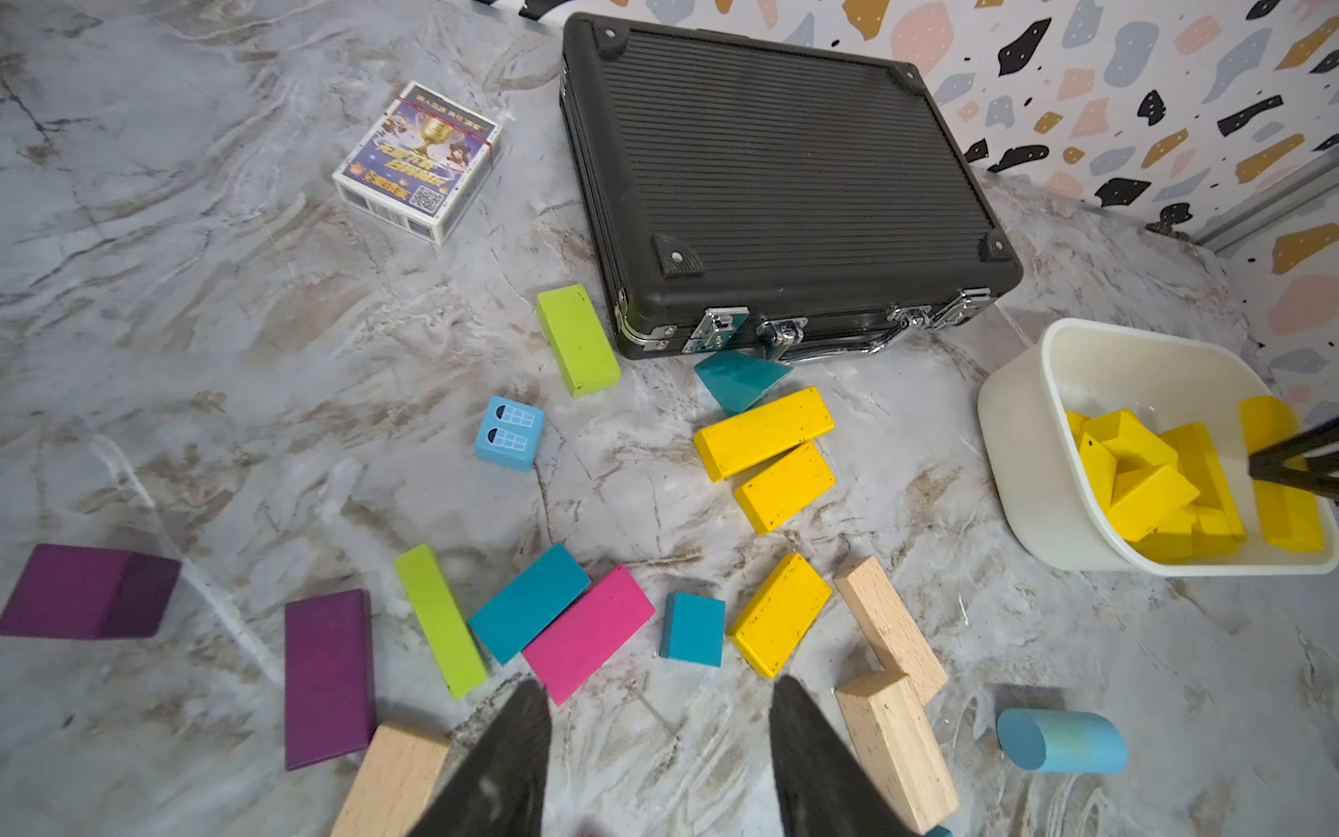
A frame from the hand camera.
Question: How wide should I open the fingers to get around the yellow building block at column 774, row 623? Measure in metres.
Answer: Roughly 0.033 m

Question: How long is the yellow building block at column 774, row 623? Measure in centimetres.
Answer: Roughly 6.0 cm

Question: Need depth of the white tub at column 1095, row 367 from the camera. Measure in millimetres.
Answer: Roughly 372 mm

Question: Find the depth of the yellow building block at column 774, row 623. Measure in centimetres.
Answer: Roughly 24.9 cm

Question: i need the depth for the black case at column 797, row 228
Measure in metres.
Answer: Roughly 0.284 m

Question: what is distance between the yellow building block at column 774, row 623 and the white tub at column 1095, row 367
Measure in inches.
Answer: Roughly 13.4 in

